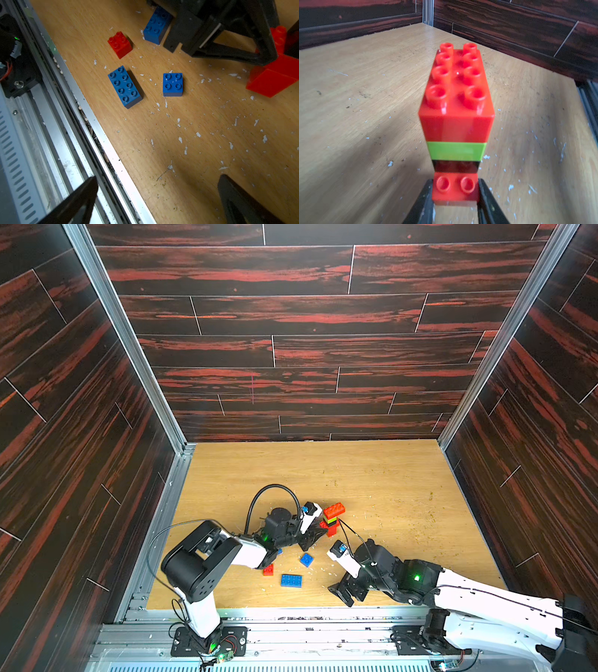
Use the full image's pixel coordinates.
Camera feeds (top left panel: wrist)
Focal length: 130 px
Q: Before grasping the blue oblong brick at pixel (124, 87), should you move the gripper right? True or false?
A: false
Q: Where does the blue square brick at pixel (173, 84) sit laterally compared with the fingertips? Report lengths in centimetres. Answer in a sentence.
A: Relative to the jaws, the side-to-side position of the blue square brick at pixel (173, 84) is 2.7 cm to the right.
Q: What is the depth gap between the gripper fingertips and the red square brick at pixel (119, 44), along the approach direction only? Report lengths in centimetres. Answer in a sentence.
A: The along-axis distance from the fingertips to the red square brick at pixel (119, 44) works out to 19.1 cm.
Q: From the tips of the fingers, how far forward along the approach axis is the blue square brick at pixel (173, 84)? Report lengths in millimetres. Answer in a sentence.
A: The fingertips would come level with the blue square brick at pixel (173, 84) after a forward move of 134 mm.
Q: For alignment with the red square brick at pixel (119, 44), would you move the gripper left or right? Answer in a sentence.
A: Relative to my fingers, the red square brick at pixel (119, 44) is on my left.
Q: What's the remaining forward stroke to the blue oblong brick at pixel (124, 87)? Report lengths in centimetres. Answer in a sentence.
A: In the pointing direction, the distance still to close between the jaws and the blue oblong brick at pixel (124, 87) is 14.0 cm.
